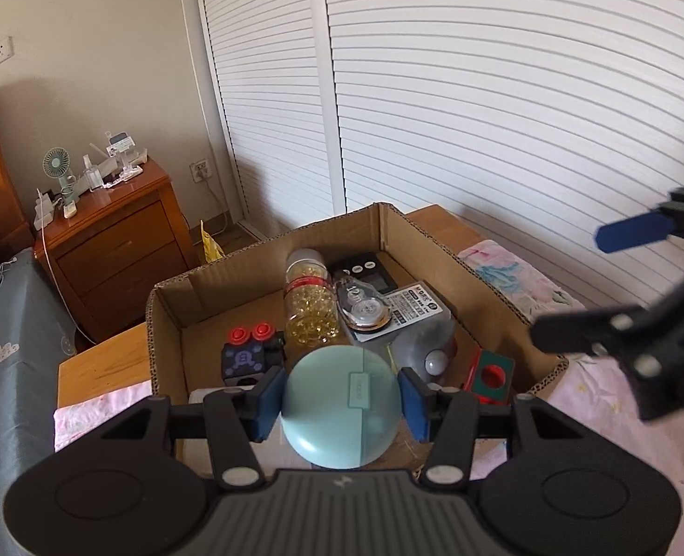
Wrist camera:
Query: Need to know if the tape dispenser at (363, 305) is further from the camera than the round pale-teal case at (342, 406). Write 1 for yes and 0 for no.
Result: 1
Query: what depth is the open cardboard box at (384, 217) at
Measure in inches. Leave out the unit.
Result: 14.0
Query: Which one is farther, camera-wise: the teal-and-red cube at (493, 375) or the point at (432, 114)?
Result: point at (432, 114)
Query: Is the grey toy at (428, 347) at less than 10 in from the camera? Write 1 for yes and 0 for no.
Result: 1
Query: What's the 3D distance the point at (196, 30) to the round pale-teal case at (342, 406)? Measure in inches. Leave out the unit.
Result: 55.8
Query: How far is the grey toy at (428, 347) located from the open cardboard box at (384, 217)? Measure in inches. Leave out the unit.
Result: 7.0
